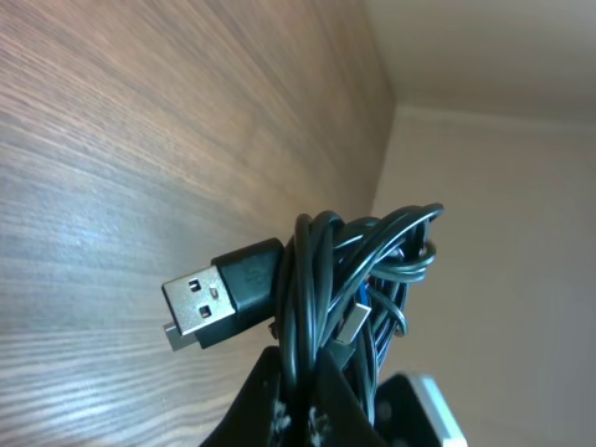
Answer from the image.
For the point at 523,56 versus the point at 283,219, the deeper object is the point at 523,56.
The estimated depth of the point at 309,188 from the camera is 61 cm.
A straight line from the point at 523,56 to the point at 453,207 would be 33 cm long.
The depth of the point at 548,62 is 69 cm.
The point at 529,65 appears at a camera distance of 70 cm.
